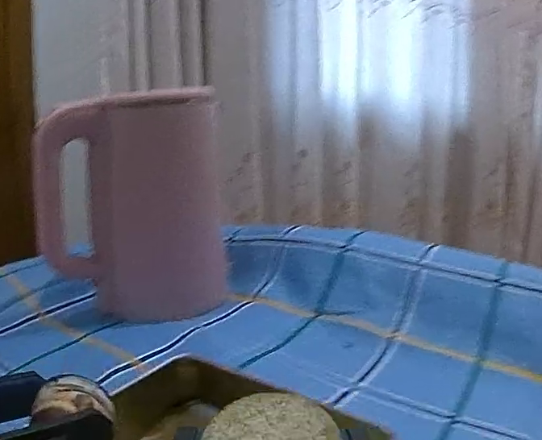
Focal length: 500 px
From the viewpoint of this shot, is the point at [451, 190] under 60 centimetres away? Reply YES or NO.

NO

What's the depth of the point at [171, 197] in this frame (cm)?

44.4

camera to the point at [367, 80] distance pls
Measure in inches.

49.7

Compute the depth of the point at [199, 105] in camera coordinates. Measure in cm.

44.2

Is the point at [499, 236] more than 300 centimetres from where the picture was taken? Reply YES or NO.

NO

